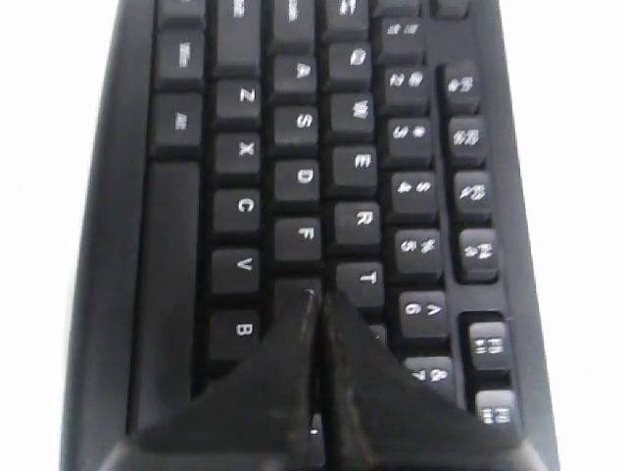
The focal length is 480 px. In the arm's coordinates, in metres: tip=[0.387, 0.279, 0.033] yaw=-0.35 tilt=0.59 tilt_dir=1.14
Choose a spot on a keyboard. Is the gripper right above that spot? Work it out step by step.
Keyboard: at (290, 146)
Spot straight below the gripper: (311, 347)
Offset right in the picture ≈ -0.008 m
Offset up in the picture ≈ 0.063 m
Picture right, in the arm's axes = (cos(yaw), sin(yaw)) = (cos(-0.35), sin(-0.35)) = (0.939, -0.343)
Picture up, in the arm's axes = (-sin(yaw), cos(yaw)) = (0.343, 0.939)
Move = offset right × picture right + offset up × picture up = -0.008 × (0.939, -0.343) + 0.063 × (0.343, 0.939) = (0.014, 0.062) m
Target = tip + move = (0.387, 0.279) + (0.014, 0.062) = (0.401, 0.341) m
Distance to move = √(0.014² + 0.062²) = 0.064 m
Lined up (within 0.02 m)? 0.064 ≥ 0.02, so no
